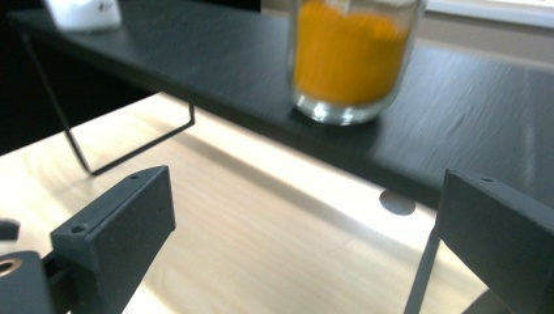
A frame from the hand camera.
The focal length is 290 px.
point [423, 232] depth value	335 mm
point [298, 199] depth value	372 mm
point [294, 300] depth value	267 mm
point [233, 165] depth value	422 mm
point [344, 194] depth value	381 mm
point [521, 33] depth value	1516 mm
distance from camera to point [397, 242]	323 mm
